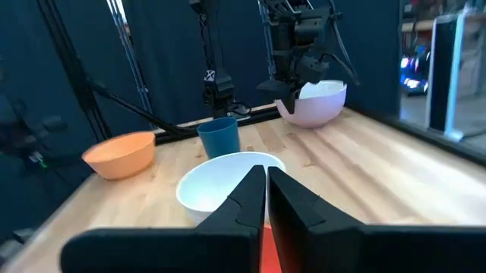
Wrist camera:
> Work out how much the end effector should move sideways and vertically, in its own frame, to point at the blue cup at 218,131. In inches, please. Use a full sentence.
To line the gripper up with the blue cup at 218,131 in its own frame, it should move 2.2 inches to the left and 3.7 inches down.
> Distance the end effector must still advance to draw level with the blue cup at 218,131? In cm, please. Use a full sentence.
Depth-wise, along the approach, the blue cup at 218,131 lies in front of the fingers by 33.3 centimetres.
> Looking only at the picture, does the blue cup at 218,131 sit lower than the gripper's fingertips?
No.
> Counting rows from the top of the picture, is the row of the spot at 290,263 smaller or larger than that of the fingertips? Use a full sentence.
The row number is larger for the spot at 290,263.
